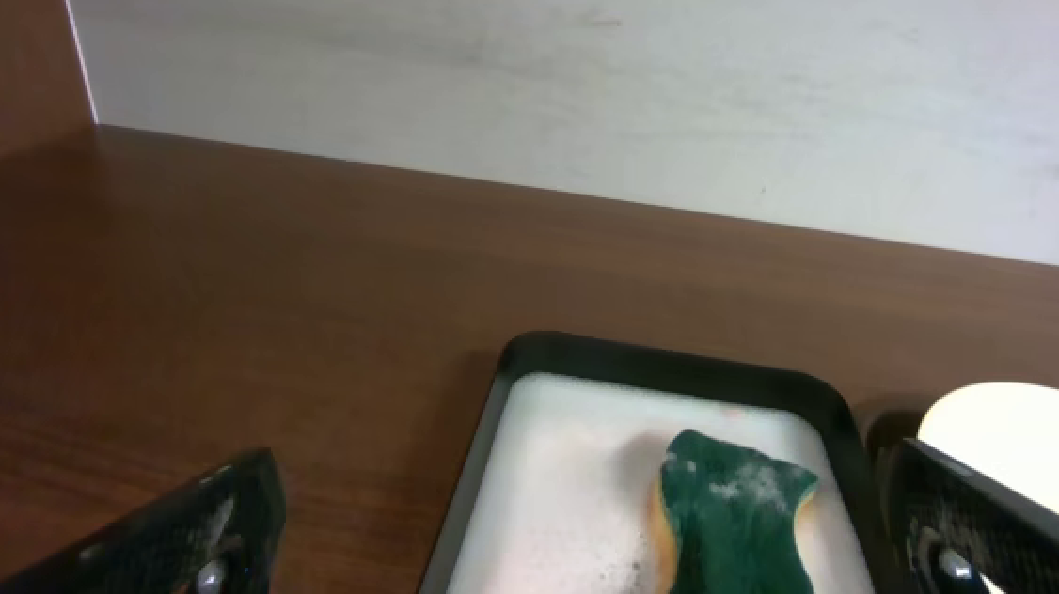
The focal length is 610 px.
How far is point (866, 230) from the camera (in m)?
0.583
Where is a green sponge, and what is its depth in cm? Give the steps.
Location: (730, 493)
Edge pixels: (651, 513), (794, 517)
Span in the image = sqrt((794 - 651)^2 + (517 - 513)^2) = 143 px
Physical span ≈ 6.1 cm
Depth = focal length * physical span / span in the image = 610 * 6.1 / 143 = 26.0 cm
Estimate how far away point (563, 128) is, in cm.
57.3
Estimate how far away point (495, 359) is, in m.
0.372
